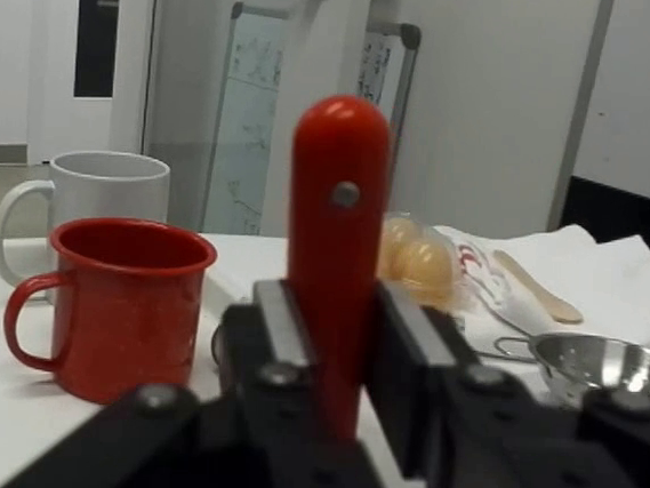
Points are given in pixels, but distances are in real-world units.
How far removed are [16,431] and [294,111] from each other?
1.174 m

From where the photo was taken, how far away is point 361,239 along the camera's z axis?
0.159m

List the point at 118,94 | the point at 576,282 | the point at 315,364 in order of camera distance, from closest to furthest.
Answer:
the point at 315,364
the point at 576,282
the point at 118,94

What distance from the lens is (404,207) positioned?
4.752 feet

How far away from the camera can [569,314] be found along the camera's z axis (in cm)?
59.4

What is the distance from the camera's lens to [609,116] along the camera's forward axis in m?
1.132

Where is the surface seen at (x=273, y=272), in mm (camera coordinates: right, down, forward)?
(-41, 23, 665)

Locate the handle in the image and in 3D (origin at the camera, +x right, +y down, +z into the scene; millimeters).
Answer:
[338,201], at (2, -8, 155)

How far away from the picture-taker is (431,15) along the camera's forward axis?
1383 mm

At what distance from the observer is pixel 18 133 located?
10.548 feet

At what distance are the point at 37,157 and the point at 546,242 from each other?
2.921 m

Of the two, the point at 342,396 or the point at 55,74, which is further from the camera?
the point at 55,74

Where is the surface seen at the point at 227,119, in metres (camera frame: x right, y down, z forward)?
(-0.216, -0.277, 1.856)

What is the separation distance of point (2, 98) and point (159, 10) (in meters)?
1.434

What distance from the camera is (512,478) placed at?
0.343ft

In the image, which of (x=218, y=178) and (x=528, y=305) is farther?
(x=218, y=178)

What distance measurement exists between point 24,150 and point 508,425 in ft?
11.119

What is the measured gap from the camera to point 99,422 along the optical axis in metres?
0.112
